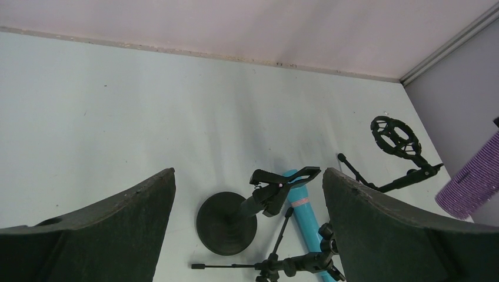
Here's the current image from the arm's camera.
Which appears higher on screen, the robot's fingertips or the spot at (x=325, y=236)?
the robot's fingertips
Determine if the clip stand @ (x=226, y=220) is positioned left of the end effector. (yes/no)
yes
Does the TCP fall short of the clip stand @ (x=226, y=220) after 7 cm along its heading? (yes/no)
yes
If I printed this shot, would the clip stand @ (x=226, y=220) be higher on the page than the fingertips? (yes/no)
no
